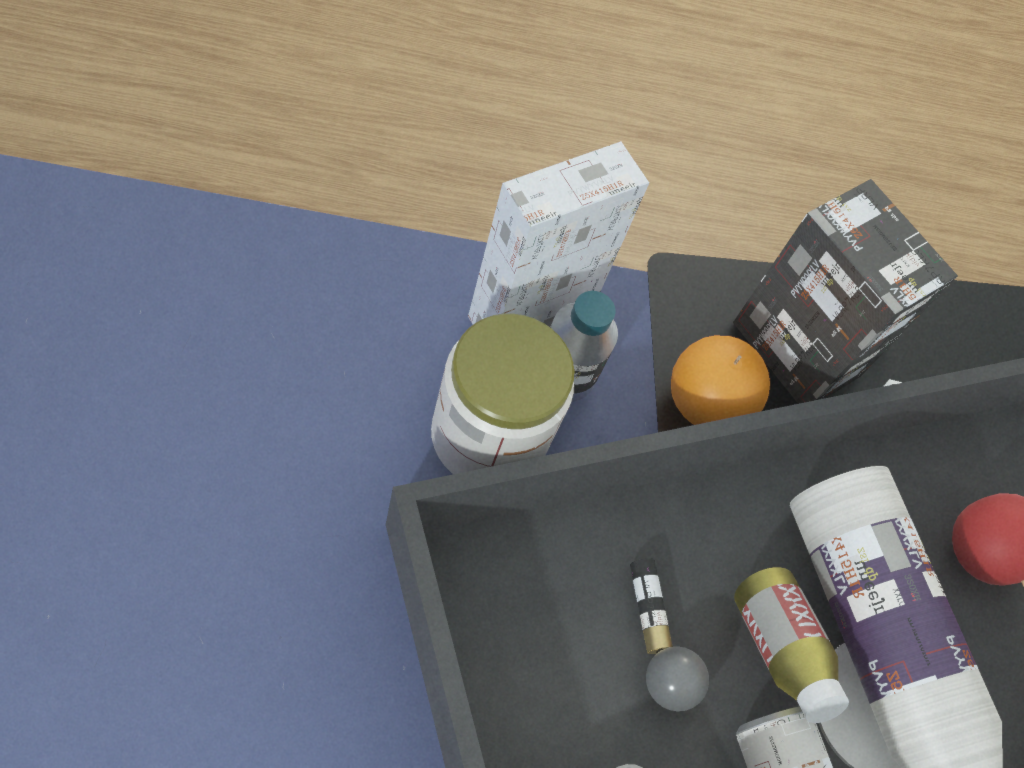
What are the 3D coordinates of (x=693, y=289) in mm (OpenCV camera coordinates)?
(153, -80, 944)

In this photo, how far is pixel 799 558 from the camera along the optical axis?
84.5cm

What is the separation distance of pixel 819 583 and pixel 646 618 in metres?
0.14

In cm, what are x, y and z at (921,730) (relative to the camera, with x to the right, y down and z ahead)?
(26.7, 22.6, 73.0)

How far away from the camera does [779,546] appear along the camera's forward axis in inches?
33.32

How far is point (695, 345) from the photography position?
2.806 ft

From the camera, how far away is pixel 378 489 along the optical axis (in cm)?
81.8

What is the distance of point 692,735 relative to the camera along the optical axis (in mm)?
771

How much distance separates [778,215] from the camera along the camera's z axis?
5.963 ft

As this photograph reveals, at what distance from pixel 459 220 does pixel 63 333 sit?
0.94 meters

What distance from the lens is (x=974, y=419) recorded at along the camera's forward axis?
92.8 centimetres

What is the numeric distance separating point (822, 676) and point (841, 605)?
0.225 feet

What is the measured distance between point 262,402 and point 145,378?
0.09 metres

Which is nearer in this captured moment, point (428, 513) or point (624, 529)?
point (428, 513)

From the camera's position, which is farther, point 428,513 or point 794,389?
point 794,389

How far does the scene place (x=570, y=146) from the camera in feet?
5.94

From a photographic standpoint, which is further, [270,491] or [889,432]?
[889,432]
